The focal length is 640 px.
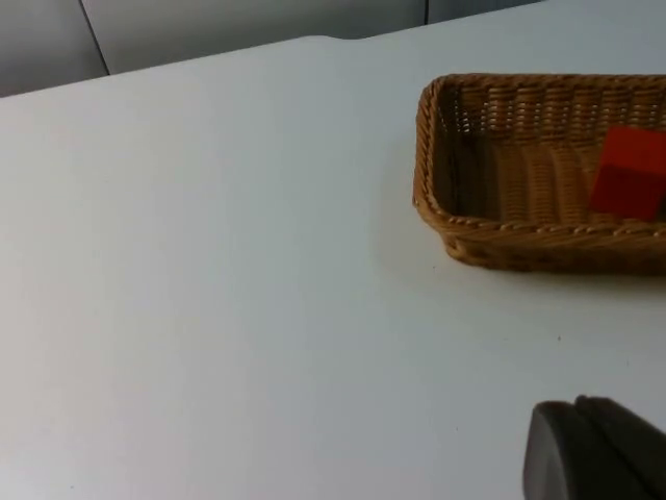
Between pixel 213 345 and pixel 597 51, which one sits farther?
pixel 597 51

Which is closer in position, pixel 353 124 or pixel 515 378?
pixel 515 378

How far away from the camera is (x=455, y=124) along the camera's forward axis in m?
0.585

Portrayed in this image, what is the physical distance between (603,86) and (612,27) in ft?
0.713

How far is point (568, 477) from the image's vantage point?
0.316 feet

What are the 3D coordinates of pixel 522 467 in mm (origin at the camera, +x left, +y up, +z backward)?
(-116, -129, -403)

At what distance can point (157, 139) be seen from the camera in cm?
65.8

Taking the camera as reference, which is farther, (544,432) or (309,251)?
(309,251)

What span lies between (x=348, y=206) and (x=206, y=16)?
1.151 feet

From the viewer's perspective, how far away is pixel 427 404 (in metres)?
0.435

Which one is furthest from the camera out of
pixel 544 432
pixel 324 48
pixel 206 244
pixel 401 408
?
pixel 324 48

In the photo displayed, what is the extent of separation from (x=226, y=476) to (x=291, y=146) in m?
0.334

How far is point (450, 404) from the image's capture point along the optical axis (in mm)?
434

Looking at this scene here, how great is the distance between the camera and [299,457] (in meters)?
0.418

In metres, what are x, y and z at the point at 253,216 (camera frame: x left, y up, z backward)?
(0.075, 0.041, -0.571)

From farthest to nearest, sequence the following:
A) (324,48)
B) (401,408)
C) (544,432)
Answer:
1. (324,48)
2. (401,408)
3. (544,432)

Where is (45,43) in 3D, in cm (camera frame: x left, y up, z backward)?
(34.0, 25.4, -75.1)

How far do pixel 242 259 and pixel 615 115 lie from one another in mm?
350

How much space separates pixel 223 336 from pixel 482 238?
8.12 inches

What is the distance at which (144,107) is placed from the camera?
27.45 inches

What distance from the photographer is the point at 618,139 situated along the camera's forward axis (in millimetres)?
515

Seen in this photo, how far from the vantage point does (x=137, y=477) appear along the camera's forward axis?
1.374ft

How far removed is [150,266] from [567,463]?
0.484 meters
